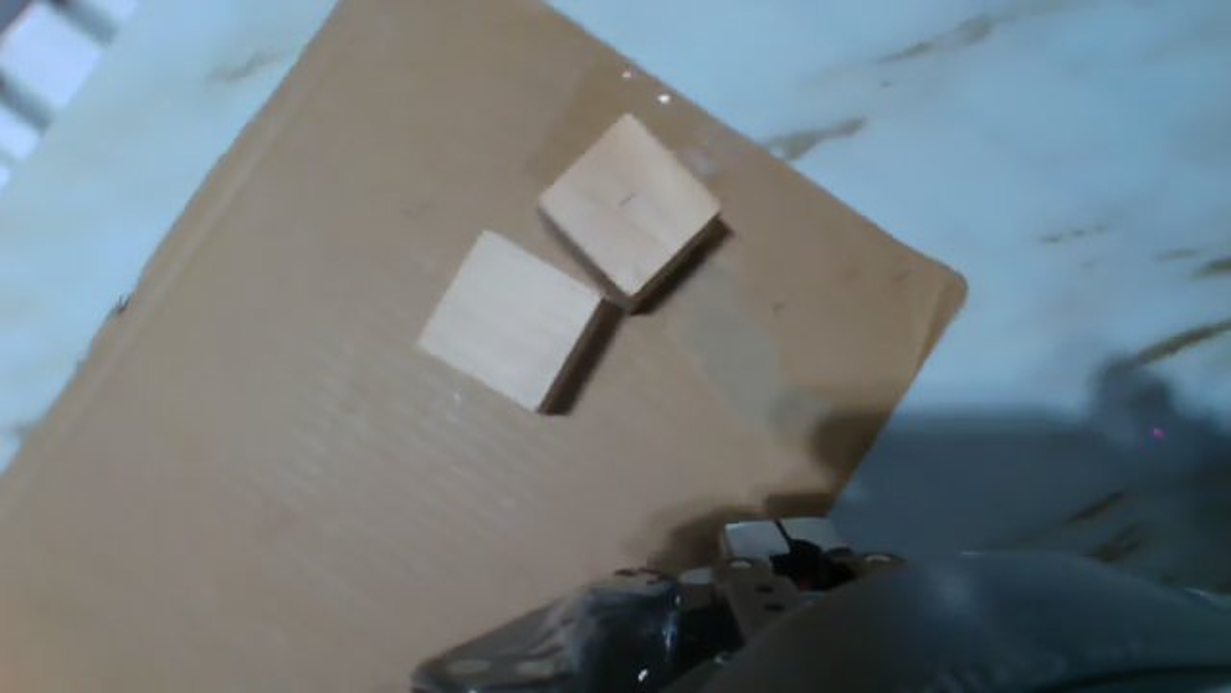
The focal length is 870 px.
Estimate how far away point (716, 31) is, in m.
0.375
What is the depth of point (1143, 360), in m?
0.365
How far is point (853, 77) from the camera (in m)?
0.374
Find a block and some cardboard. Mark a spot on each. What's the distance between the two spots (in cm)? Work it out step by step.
Block: at (629, 208), depth ≈ 31.4 cm
Cardboard: at (293, 509), depth ≈ 35.4 cm
Gap in the image plane ≈ 17.9 cm
Depth gap = 35.4 - 31.4 = 4.0 cm
Distance = √(gap in the image plane² + depth gap²) = √(17.9² + 4.0²) = 18.3 cm
